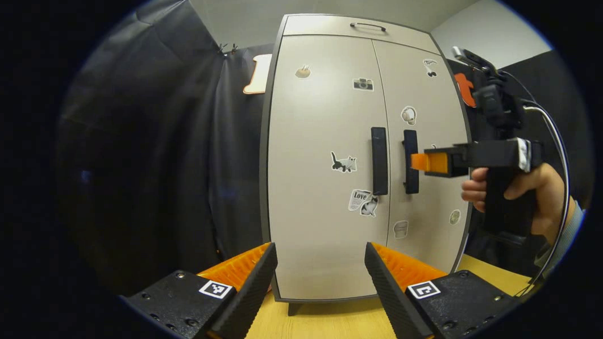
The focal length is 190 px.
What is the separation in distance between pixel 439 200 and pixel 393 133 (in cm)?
21.7

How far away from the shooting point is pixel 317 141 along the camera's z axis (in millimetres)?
347

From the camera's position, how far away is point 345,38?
13.92 inches

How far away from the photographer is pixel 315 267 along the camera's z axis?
1.143 feet

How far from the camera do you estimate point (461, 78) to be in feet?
1.97

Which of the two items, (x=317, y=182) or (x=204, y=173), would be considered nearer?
(x=317, y=182)

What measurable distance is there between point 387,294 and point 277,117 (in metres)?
0.36

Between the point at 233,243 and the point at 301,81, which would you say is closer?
the point at 301,81

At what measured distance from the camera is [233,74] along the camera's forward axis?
78.7 cm

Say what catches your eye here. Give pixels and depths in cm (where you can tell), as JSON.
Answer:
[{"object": "light wooden tabletop", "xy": [328, 333]}, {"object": "small top drawer handle", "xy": [367, 25]}, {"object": "beige double-door shoe cabinet", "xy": [323, 146], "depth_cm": 34.7}]

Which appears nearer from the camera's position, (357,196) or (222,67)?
(357,196)

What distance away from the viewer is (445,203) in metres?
0.33

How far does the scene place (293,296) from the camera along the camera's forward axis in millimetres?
353

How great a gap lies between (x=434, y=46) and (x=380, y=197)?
0.58 meters

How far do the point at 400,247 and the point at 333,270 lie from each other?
6.63 inches

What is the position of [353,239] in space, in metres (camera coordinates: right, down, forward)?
(0.105, 0.168, 0.345)

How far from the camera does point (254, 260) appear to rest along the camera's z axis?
0.385ft

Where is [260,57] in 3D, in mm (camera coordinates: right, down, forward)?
(-232, -651, 760)
